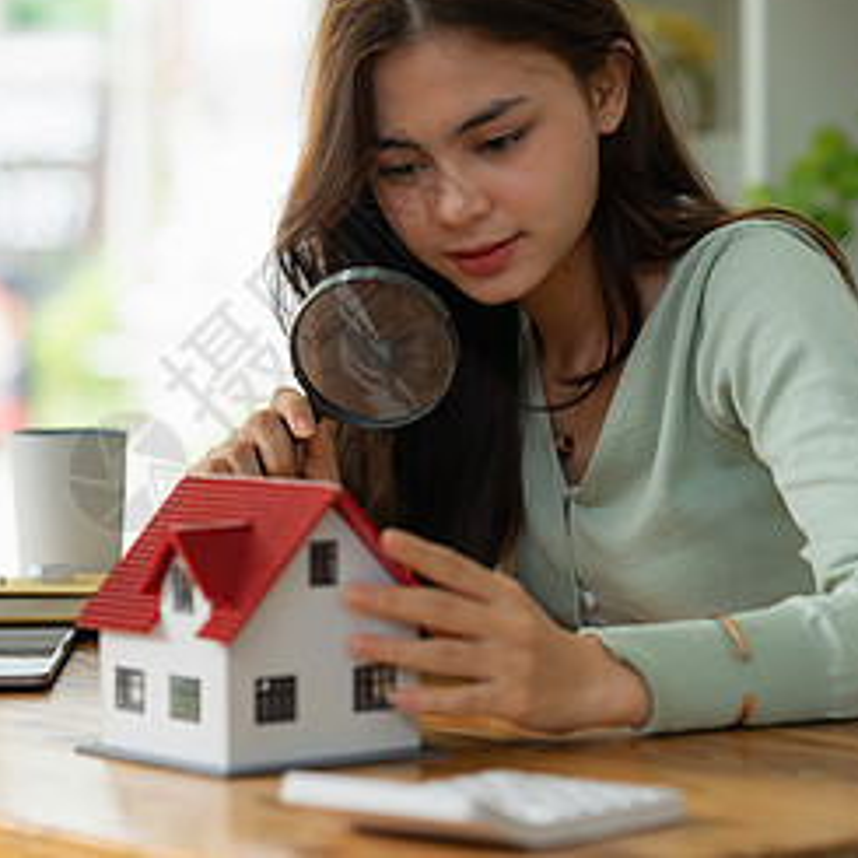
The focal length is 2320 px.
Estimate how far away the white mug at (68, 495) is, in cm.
192.8
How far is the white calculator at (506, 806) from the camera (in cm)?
113.0
